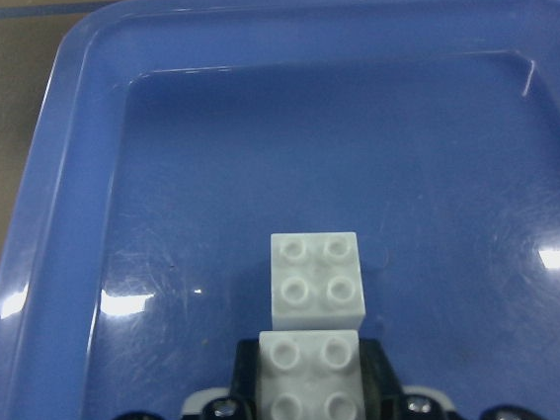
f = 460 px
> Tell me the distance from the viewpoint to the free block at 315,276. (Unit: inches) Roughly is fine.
around 6 in
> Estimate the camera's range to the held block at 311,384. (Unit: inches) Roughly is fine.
around 5 in
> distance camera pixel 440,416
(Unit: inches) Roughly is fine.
around 4 in
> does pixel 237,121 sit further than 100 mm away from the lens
yes
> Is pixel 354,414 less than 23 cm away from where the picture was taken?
yes
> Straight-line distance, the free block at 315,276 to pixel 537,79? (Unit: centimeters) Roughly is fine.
around 17 cm
